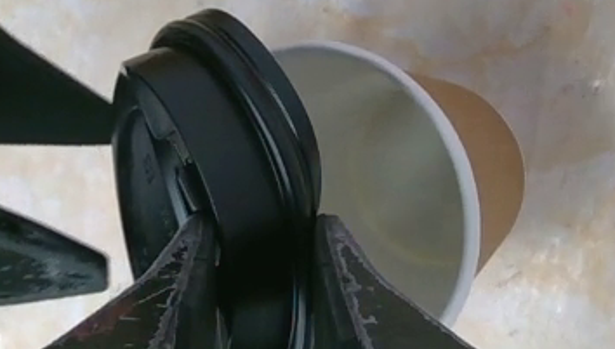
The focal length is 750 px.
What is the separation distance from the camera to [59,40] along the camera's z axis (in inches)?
14.46

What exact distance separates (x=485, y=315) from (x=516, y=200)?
4.4cm

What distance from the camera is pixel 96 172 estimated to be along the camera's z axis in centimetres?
36.4

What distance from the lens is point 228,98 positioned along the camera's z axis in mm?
144

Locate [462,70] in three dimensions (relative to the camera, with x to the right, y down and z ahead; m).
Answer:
(0.054, -0.037, 0.262)

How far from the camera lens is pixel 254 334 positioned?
14.4 centimetres

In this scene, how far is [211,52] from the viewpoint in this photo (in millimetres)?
147

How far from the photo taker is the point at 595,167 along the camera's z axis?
0.244 metres

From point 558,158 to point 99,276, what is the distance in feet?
0.497

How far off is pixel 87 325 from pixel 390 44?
20.4cm

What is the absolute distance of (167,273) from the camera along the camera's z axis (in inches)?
4.29

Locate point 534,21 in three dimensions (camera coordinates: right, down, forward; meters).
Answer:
(0.075, -0.051, 0.248)

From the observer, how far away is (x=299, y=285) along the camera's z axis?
143 millimetres

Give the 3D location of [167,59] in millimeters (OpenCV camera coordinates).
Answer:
(-28, -23, 151)

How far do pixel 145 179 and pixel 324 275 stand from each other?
0.251ft

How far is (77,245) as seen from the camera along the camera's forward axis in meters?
0.181

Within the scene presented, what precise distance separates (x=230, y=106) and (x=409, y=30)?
5.65 inches
